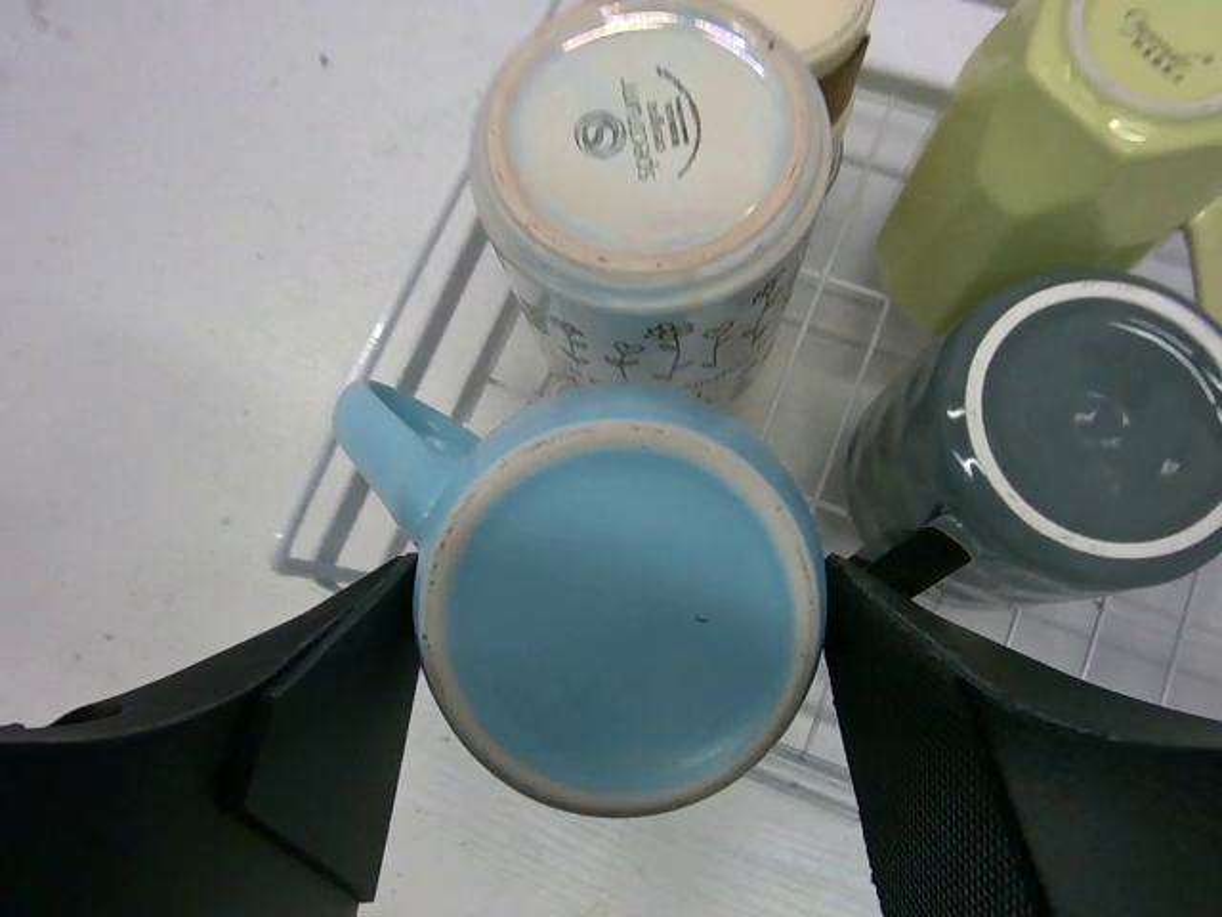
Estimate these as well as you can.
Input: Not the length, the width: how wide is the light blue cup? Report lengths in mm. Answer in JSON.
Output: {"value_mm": 64}
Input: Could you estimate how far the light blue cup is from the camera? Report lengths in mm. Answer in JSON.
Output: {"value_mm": 117}
